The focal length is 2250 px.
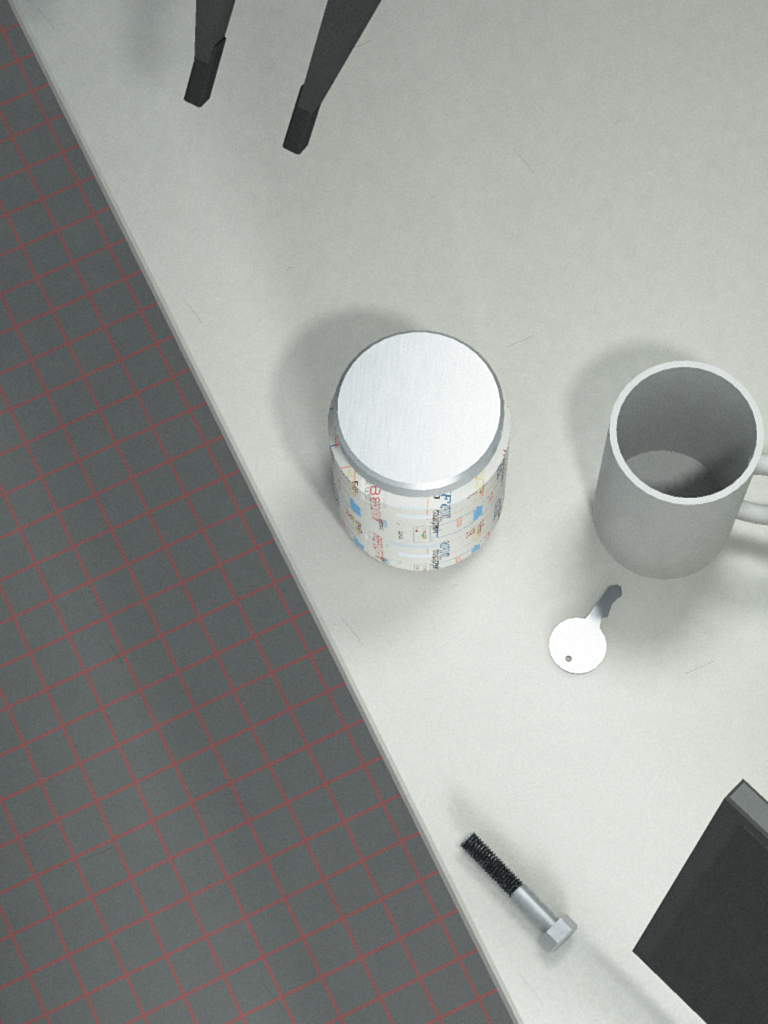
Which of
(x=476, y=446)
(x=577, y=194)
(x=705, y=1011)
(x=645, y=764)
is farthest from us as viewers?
(x=577, y=194)

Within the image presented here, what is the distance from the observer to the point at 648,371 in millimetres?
1010

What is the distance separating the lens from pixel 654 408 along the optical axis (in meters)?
1.055

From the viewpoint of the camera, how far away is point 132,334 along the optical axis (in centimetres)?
203.8

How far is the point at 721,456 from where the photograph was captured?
108.0 centimetres

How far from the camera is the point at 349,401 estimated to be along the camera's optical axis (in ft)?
3.289

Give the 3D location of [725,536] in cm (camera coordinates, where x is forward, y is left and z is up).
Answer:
(107.2, -16.2, -1.2)

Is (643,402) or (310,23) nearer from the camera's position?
(643,402)

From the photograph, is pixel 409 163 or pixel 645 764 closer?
pixel 645 764

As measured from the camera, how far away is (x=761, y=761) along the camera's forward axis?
1065 millimetres

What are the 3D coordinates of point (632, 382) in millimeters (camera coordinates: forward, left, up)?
(1009, -111, 58)

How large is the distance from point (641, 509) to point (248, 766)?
3.109 ft

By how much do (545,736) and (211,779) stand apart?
870 mm

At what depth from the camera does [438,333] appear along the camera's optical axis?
3.325 ft

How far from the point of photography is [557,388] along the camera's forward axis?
3.702 feet

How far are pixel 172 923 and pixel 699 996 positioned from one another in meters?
1.026

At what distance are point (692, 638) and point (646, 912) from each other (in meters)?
0.134
